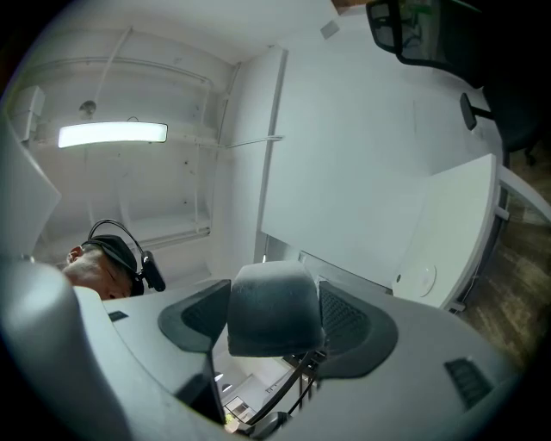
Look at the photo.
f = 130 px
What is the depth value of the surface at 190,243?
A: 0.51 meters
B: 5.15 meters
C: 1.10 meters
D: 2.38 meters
D
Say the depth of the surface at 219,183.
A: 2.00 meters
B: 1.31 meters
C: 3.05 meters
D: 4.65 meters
A
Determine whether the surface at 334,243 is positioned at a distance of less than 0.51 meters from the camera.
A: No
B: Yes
A
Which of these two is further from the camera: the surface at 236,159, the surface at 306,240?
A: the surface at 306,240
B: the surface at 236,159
B
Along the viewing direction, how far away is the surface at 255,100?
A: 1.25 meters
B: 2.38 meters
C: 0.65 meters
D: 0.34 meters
A
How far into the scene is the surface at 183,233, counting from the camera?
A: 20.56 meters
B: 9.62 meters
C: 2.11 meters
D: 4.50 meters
C
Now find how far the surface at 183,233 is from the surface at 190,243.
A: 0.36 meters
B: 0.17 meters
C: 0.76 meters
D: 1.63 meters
A
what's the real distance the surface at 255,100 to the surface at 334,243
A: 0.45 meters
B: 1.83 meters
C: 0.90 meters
B
